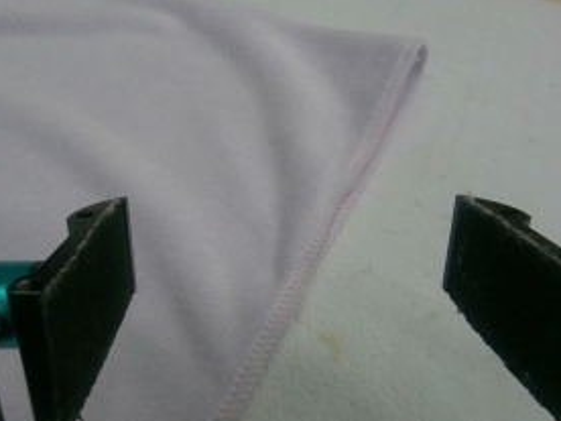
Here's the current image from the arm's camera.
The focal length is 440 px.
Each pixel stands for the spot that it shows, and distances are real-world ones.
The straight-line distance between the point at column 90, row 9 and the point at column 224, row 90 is 14 cm.
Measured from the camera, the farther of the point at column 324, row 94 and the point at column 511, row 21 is the point at column 511, row 21.
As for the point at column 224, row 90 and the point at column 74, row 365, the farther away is the point at column 224, row 90.
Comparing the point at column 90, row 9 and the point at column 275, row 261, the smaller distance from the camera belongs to the point at column 275, row 261.
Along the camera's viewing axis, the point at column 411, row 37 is 28 cm out.
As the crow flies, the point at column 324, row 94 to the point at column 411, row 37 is 9 cm.
